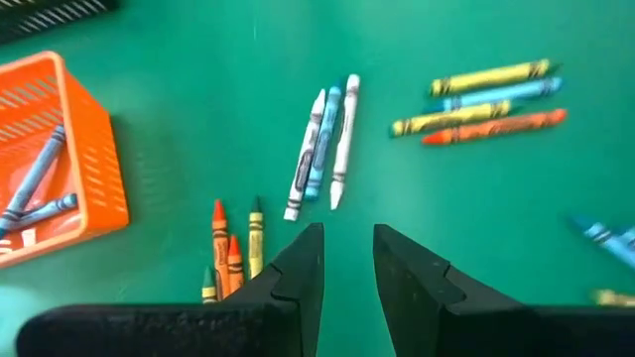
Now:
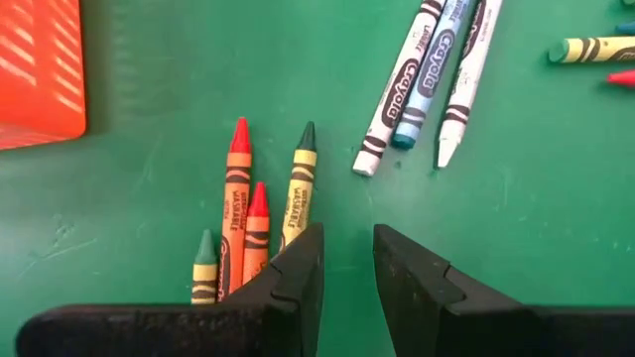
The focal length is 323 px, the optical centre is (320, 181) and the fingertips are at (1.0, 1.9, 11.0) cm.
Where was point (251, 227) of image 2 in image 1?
[231, 261]
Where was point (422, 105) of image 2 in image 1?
[317, 176]
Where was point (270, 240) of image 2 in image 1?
[243, 267]
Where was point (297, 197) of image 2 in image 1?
[254, 240]
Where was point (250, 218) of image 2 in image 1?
[229, 256]
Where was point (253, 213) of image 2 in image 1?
[231, 253]
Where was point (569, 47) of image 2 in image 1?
[394, 127]
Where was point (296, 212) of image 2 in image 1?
[254, 249]
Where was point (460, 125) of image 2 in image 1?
[340, 184]
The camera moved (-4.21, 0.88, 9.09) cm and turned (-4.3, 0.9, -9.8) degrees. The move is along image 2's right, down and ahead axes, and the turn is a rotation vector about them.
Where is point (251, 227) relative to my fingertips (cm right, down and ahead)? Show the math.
In image 1: (231, 261)
Lens distortion: small
Corrected for the turn = (231, 261) rotated by (4.3, -0.9, 9.8) degrees = (217, 220)
Shift in x = 217 − 251 = -34 px
Pixels from centre = 217 − 320 = -103 px
Depth = (focal length × move right − pixels from centre × move ahead) ÷ shift = (323 × (-4.21) − (-103) × 9.09) ÷ (-34) = (-1359.83 − (-936.27)) ÷ (-34) = -423.56 ÷ (-34) = 12.5 cm
Right of the camera = (x − centre x) × depth ÷ focal length = (251 − 320) × 12.5 ÷ 323 = -2.7 cm
Down from the camera = (y − centre y) × depth ÷ focal length = (227 − 181) × 12.5 ÷ 323 = 1.8 cm
Offset = (right, down, depth) − fingertips = (-2.7, 1.8, 12.5) − (1.0, 1.9, 11.0) = (-3.7, -0.1, 1.5) cm
If I closed now, would that point be between the fingertips? maybe
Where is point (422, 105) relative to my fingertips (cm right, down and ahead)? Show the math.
In image 1: (317, 176)
Lens distortion: small
Corrected for the turn = (317, 176) rotated by (4.3, -0.9, 9.8) degrees = (315, 151)
Shift in x = 315 − 422 = -107 px
Pixels from centre = 315 − 320 = -5 px
Depth = (focal length × move right − pixels from centre × move ahead) ÷ shift = (323 × (-4.21) − (-5) × 9.09) ÷ (-107) = (-1359.83 − (-45.45)) ÷ (-107) = -1314.38 ÷ (-107) = 12.3 cm
Right of the camera = (x − centre x) × depth ÷ focal length = (422 − 320) × 12.3 ÷ 323 = 3.9 cm
Down from the camera = (y − centre y) × depth ÷ focal length = (105 − 181) × 12.3 ÷ 323 = -2.9 cm
Offset = (right, down, depth) − fingertips = (3.9, -2.9, 12.3) − (1.0, 1.9, 11.0) = (2.9, -4.8, 1.3) cm
If I closed now, would that point be between the fingertips? no
